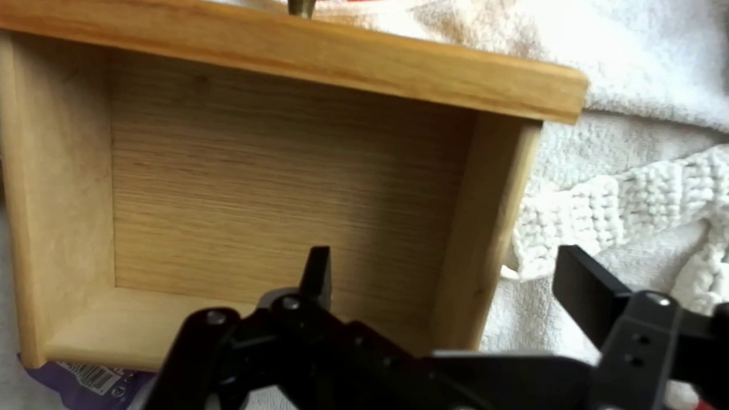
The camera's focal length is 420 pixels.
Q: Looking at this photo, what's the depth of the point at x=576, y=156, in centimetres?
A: The camera is 23.1 centimetres from the point at x=576, y=156.
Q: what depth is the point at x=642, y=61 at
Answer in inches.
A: 8.5 inches, roughly.
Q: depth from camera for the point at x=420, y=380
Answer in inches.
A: Maybe 3.1 inches.
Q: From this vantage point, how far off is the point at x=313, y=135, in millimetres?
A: Somewhere near 220 millimetres.
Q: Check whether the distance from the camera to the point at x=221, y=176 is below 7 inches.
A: No.
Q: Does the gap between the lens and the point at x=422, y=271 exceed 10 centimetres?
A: Yes.
